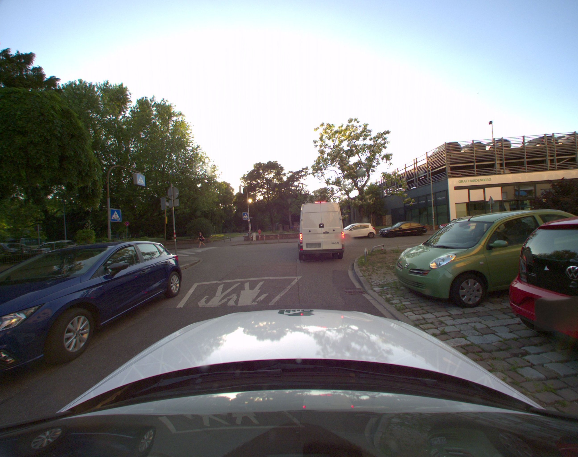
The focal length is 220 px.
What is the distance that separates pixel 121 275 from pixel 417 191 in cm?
3342

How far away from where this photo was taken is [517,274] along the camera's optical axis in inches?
108

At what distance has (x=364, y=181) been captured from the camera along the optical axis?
27.7m

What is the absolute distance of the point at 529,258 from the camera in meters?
2.51

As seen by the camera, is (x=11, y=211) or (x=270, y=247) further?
(x=270, y=247)

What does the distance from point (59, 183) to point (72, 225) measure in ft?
80.0

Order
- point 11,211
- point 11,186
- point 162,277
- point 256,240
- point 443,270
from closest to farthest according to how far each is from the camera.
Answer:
point 443,270
point 162,277
point 11,186
point 11,211
point 256,240

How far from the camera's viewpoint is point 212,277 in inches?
290

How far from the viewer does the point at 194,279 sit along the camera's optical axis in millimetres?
7258

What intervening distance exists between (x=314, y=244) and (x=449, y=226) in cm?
497

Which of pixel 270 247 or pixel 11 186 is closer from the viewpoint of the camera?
pixel 11 186

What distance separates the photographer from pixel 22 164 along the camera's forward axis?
5.59 meters

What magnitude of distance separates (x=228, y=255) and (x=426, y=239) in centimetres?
1074

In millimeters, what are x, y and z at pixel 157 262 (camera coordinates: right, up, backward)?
(-2949, -750, -4719)

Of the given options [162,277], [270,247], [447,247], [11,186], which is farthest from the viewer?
[270,247]

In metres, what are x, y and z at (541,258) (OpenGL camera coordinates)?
(2.69, -0.34, -2.35)

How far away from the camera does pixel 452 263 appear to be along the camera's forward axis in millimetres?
3790

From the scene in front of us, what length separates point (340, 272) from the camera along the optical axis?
284 inches

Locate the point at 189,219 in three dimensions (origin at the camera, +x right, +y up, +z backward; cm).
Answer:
(-1399, 105, -2923)

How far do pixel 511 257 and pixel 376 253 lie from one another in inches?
295

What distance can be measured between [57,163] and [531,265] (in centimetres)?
1019

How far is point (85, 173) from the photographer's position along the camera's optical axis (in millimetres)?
6654

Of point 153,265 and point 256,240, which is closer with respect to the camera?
point 153,265
